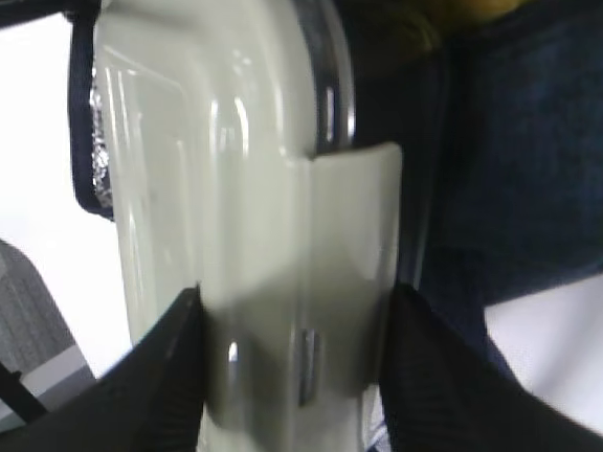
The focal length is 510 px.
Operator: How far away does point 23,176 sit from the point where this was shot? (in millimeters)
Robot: Close to 317 mm.
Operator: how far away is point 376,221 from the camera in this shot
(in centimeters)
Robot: I'd say 9.9 cm.
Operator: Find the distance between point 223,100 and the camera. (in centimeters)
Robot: 9.1 cm, roughly.
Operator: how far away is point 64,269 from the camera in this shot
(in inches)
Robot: Looks like 12.2 in.
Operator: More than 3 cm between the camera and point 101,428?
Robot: Yes.
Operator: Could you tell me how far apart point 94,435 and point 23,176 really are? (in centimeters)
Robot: That's roughly 29.7 cm.
